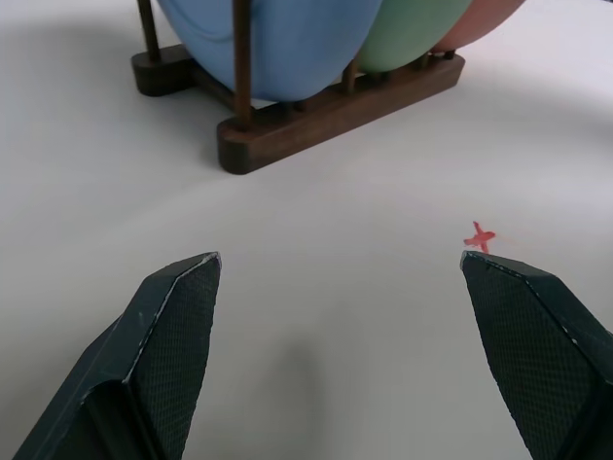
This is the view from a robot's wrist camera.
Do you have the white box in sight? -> no
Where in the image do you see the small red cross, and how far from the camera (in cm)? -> (x=480, y=236), 18.5 cm
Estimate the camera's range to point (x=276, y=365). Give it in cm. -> I'd say 12.5 cm.
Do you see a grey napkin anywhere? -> no
